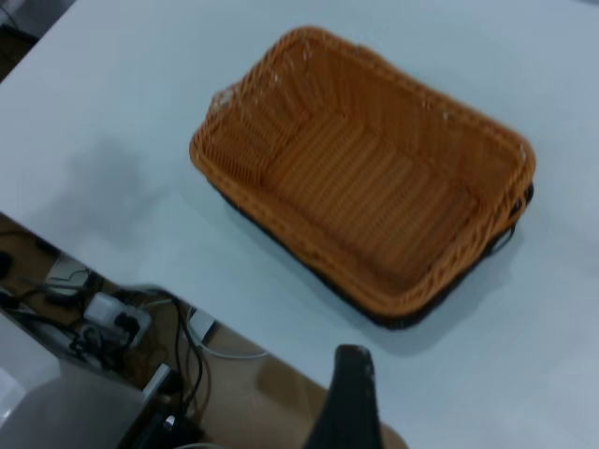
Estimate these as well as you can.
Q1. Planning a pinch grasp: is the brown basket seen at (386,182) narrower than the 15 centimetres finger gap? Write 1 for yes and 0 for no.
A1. 0

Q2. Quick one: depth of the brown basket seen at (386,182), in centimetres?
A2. about 59.2 centimetres

